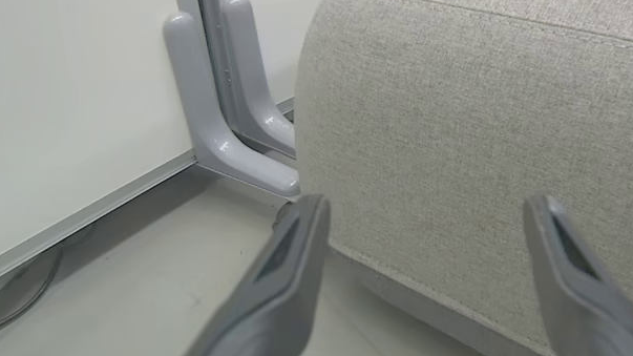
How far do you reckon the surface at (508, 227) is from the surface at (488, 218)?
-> 0.6 inches
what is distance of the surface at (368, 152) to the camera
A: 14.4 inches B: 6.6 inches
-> A
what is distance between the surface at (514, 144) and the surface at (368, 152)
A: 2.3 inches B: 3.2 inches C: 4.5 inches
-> C
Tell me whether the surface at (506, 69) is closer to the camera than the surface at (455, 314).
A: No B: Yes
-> B
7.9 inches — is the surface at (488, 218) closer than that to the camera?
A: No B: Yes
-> A
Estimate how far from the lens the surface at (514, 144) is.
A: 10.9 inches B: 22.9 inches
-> A
